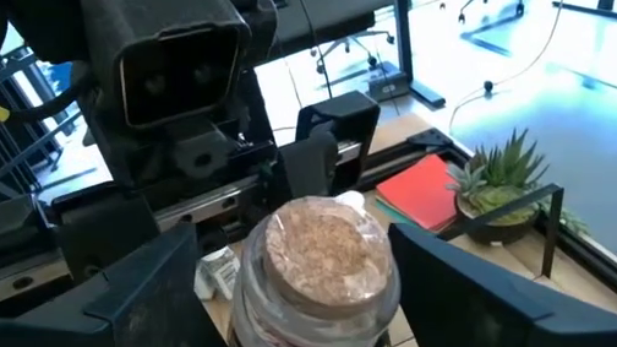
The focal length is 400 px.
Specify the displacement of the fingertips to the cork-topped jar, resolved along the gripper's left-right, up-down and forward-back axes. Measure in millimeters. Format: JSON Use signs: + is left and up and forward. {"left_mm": -2, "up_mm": 0, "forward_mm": -23}
